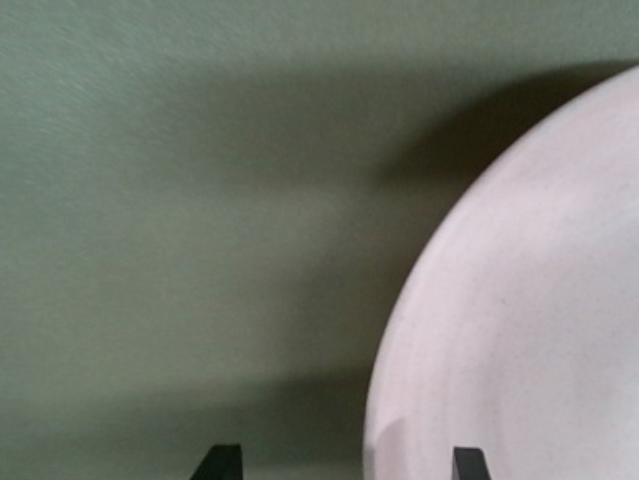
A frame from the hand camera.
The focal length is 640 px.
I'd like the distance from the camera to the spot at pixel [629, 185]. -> 6.3 inches.
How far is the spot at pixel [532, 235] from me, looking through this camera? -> 6.4 inches.
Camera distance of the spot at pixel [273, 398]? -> 7.0 inches.
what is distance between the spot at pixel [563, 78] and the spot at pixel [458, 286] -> 2.4 inches.
